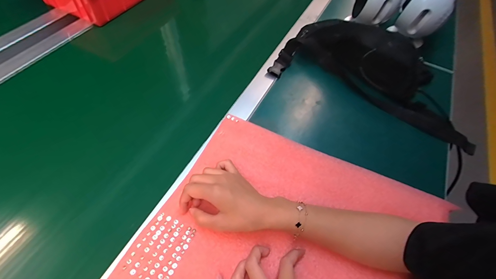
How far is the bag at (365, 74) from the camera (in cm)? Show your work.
Endpoints: (273, 63), (475, 146)
Actual span ≈ 43.9 cm
Apparent span = sqrt((475 - 273)^2 + (146 - 63)^2) = 218 px
Focal length ≈ 260 px
Depth = focal length * actual span / apparent span = 260 * 43.9 / 218 = 52.4 cm
